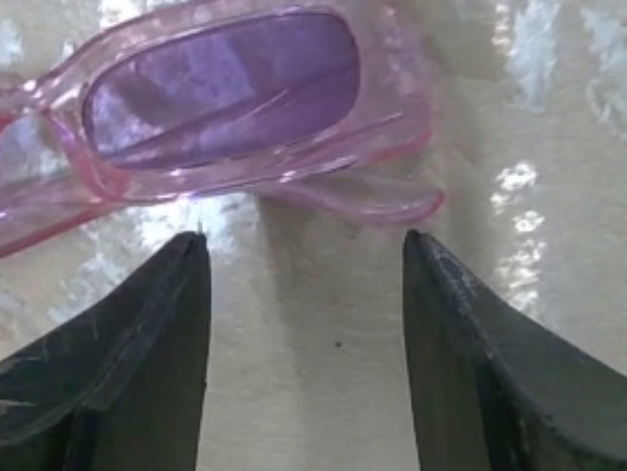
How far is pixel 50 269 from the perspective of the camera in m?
0.189

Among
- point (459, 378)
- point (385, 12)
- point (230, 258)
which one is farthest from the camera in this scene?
point (230, 258)

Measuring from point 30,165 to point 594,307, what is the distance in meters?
0.121

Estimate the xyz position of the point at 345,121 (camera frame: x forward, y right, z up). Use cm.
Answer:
(17.2, 0.6, 2.3)

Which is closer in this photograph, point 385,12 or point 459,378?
point 459,378

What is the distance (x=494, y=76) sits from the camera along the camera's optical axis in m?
0.168

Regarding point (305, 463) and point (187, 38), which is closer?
point (187, 38)

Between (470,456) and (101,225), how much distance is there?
0.115 metres

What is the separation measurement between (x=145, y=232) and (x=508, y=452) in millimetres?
124

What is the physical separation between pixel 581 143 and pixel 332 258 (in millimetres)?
55

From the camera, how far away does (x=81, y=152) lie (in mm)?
179

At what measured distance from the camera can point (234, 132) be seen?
0.575 ft

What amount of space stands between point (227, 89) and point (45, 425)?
11.2cm

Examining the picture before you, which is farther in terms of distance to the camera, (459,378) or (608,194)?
(608,194)

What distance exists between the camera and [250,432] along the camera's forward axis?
0.649 feet

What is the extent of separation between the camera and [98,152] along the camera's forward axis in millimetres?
179

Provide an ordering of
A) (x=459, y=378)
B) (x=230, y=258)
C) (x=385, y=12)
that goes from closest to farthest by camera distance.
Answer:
(x=459, y=378), (x=385, y=12), (x=230, y=258)

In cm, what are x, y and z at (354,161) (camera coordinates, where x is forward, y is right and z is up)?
(17.4, 0.8, 1.5)

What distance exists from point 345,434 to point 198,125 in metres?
0.075

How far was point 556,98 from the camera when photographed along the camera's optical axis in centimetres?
16.9

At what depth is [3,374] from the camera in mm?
89

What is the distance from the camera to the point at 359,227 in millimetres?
180

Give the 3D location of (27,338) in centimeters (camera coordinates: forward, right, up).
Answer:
(19.5, -6.3, -2.2)
